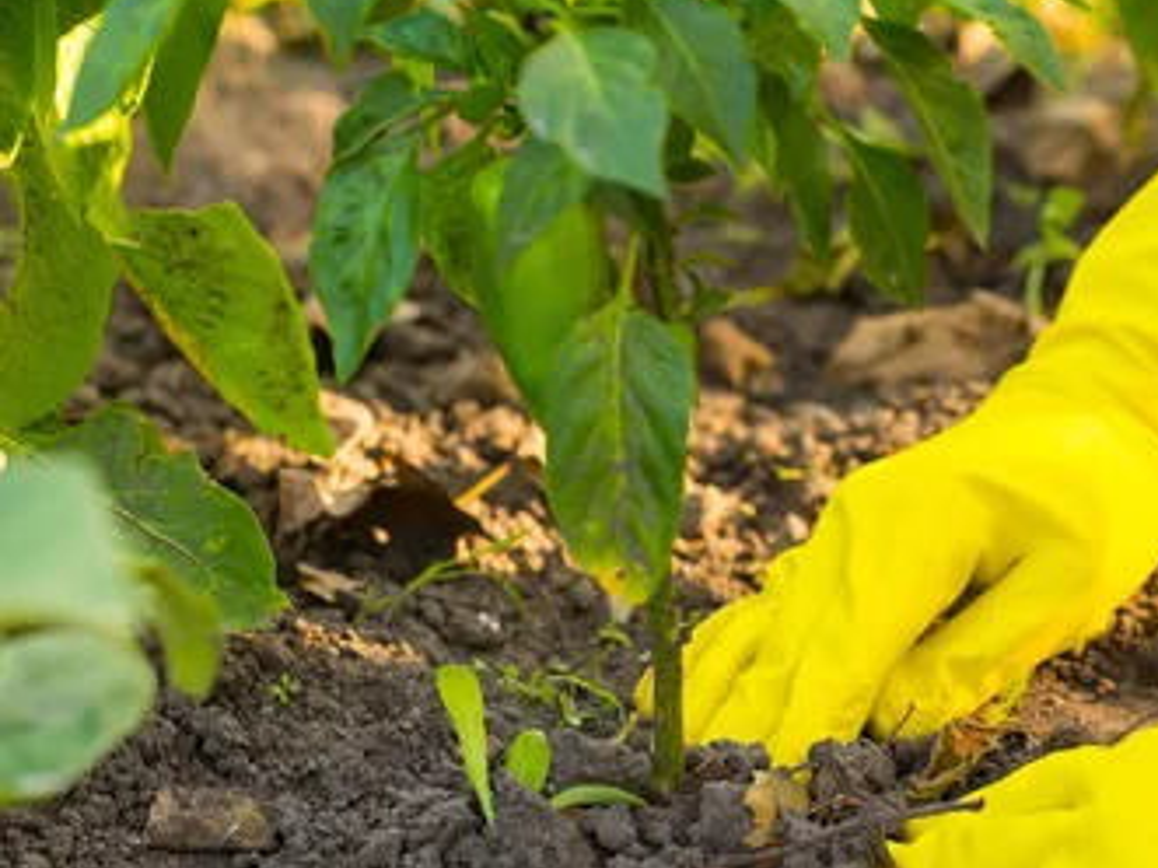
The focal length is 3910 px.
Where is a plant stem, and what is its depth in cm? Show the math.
Location: (666, 593)
Opposite edges: (659, 229), (666, 789)
Apparent size = √((666 − 659)² + (789 − 229)²) = 560 px
Real size ≈ 18.2 cm
Distance = focal length × real size / apparent size = 3910 × 18.2 / 560 = 127.1 cm
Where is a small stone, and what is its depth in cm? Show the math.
Location: (208, 824)
Opposite edges: (148, 817), (274, 831)
Apparent size = √((274 − 148)² + (831 − 817)²) = 127 px
Real size ≈ 4.2 cm
Distance = focal length × real size / apparent size = 3910 × 4.2 / 127 = 129.3 cm
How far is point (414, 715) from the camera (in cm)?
137.1
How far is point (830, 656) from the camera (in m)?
1.339
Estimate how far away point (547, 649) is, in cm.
145.0
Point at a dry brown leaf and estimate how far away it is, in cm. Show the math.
Location: (932, 344)
Opposite edges: (827, 369), (1026, 327)
Apparent size = √((1026 − 827)² + (369 − 327)²) = 203 px
Real size ≈ 8.9 cm
Distance = focal length × real size / apparent size = 3910 × 8.9 / 203 = 171.4 cm
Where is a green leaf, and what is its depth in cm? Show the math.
Location: (620, 446)
Opposite edges: (617, 596), (624, 292)
Apparent size = √((624 − 617)² + (596 − 292)²) = 304 px
Real size ≈ 9.0 cm
Distance = focal length × real size / apparent size = 3910 × 9.0 / 304 = 115.8 cm
